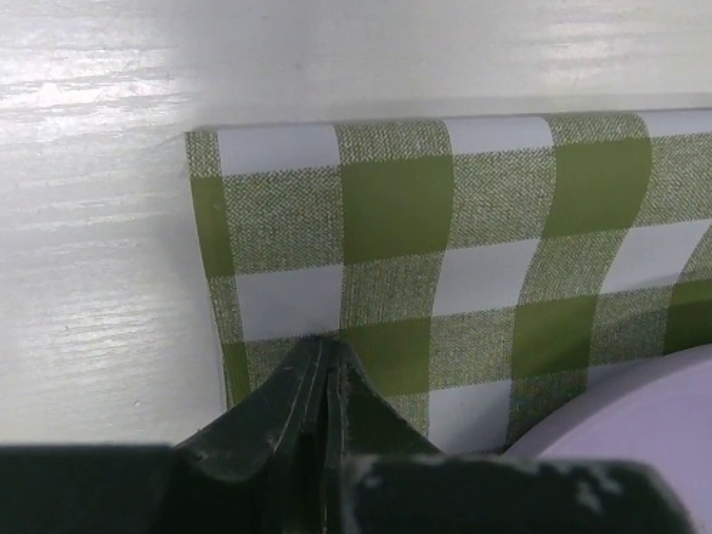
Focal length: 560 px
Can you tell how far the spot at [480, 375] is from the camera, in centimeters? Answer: 16.0 cm
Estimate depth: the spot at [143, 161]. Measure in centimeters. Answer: 12.6 cm
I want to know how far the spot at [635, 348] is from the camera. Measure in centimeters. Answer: 16.9 cm
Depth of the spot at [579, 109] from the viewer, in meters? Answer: 0.142 m
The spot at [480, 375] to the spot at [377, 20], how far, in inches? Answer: 3.8 in
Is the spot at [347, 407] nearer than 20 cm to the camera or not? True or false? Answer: True
